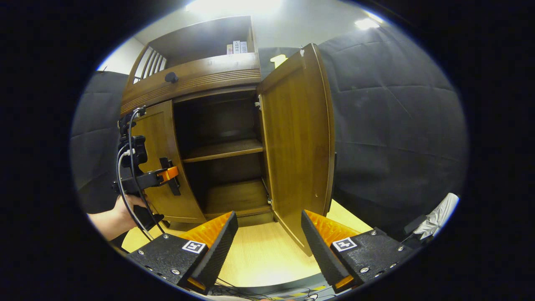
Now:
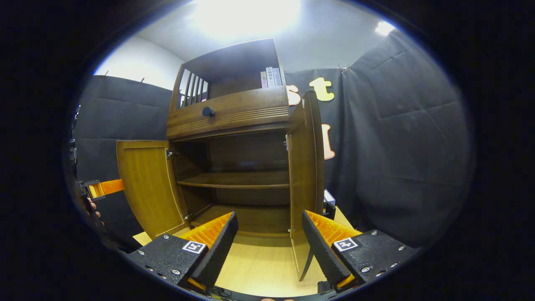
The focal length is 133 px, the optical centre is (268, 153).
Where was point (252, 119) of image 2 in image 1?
[220, 82]
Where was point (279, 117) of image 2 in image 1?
[249, 79]
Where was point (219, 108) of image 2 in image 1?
[183, 74]
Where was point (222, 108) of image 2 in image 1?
[187, 73]
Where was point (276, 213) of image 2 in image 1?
[246, 189]
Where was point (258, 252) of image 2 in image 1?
[242, 233]
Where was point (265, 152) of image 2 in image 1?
[225, 125]
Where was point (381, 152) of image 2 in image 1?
[342, 122]
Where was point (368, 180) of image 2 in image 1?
hidden
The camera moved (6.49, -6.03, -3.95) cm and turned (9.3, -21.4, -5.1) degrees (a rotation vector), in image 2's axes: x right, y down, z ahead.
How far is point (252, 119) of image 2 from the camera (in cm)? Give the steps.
In image 1: (220, 82)
Lens distortion: too large to triangulate
Estimated depth ≈ 43.1 cm
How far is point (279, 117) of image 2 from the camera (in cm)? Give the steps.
In image 1: (249, 79)
Lens distortion: too large to triangulate
Estimated depth ≈ 41.6 cm
